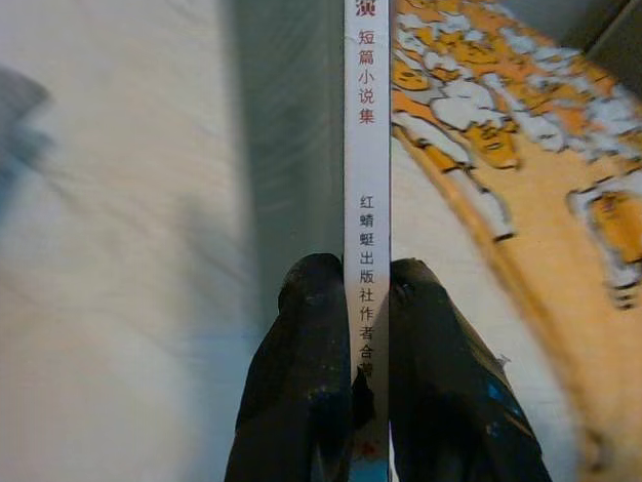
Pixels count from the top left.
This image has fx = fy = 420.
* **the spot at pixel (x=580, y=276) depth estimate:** 479 millimeters
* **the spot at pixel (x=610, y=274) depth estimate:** 498 millimeters
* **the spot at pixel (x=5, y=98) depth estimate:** 258 millimeters
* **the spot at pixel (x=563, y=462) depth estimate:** 357 millimeters
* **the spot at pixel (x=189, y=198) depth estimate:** 366 millimeters
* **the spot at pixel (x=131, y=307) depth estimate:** 285 millimeters
